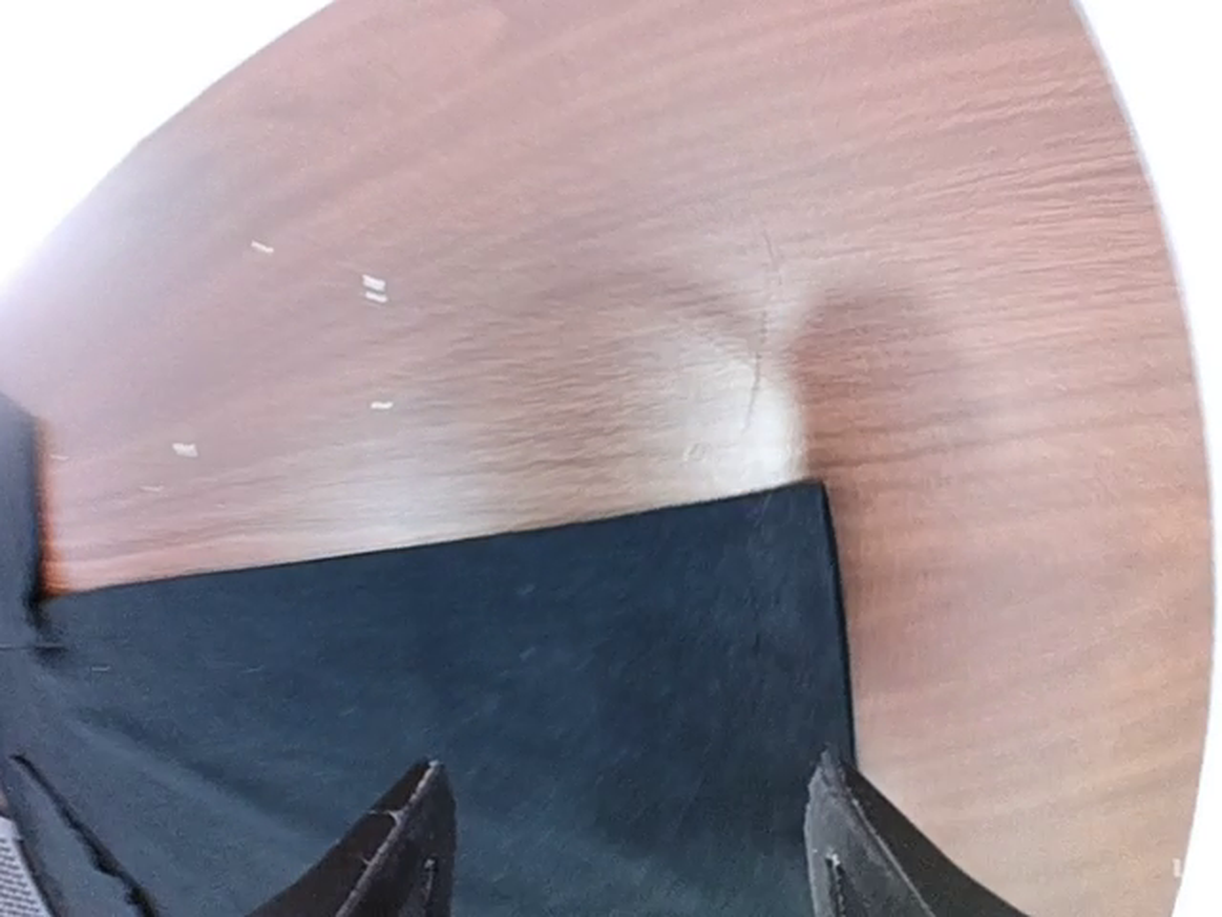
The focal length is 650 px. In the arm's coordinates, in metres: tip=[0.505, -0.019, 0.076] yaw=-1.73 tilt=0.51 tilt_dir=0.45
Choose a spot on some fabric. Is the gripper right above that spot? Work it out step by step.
Fabric: pixel (625, 686)
Going straight down, the gripper lands at: (709, 671)
Error right in the picture ≈ -0.021 m
Error up in the picture ≈ -0.005 m
Picture right, in the arm's axes = (cos(yaw), sin(yaw)) = (cos(-1.73), sin(-1.73)) = (-0.159, -0.987)
Picture up, in the arm's axes = (-sin(yaw), cos(yaw)) = (0.987, -0.159)
Move = error right · picture right + error up · picture up = -0.021 · (-0.159, -0.987) + (-0.005) · (0.987, -0.159) = (-0.002, 0.022) m
New position = tip + move = (0.505, -0.019) + (-0.002, 0.022) = (0.503, 0.003) m
Distance to move = √((-0.002)² + 0.022²) = 0.022 m
Lined up (within 0.02 m)? 0.022 ≥ 0.02, so no
